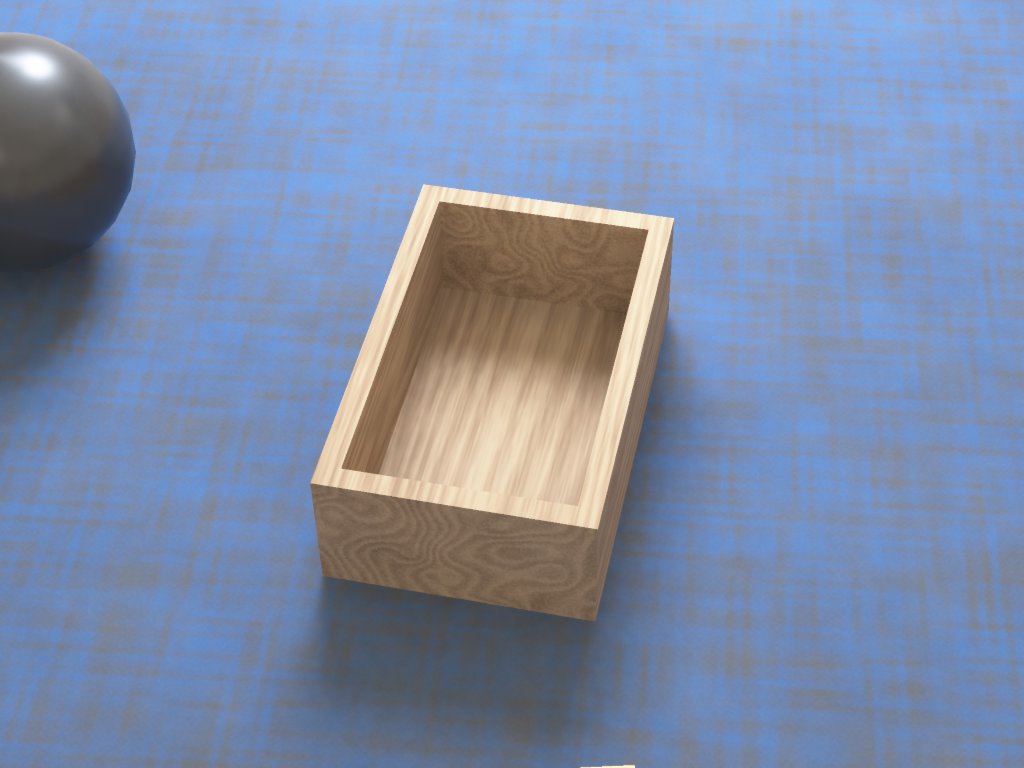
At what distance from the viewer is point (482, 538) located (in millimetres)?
478

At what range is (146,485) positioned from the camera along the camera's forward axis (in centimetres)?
52.4

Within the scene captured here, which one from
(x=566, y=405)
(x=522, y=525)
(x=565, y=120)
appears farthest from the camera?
(x=565, y=120)

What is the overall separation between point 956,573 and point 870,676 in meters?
0.040

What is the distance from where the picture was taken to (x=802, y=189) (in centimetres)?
60.1

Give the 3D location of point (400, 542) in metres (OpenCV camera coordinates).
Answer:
(-0.027, 0.038, 0.486)

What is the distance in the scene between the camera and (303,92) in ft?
2.086

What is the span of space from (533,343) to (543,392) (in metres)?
0.019

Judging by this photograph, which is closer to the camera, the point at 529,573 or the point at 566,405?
the point at 529,573

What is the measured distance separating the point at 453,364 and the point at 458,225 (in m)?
0.038

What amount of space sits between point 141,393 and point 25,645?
3.37 inches

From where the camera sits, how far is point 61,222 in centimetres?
54.7

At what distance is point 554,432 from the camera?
531 mm

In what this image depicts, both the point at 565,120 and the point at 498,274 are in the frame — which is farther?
the point at 565,120

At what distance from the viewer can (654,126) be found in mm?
622

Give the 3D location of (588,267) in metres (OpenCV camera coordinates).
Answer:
(0.021, -0.032, 0.551)

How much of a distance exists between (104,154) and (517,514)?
6.53 inches

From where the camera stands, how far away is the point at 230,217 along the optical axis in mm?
596

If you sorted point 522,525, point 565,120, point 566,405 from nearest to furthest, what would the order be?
point 522,525
point 566,405
point 565,120

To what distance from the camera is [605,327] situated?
1.829 ft

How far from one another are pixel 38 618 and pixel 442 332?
136 millimetres

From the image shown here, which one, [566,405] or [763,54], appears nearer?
[566,405]

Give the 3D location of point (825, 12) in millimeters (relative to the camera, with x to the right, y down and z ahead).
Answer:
(103, -122, 661)
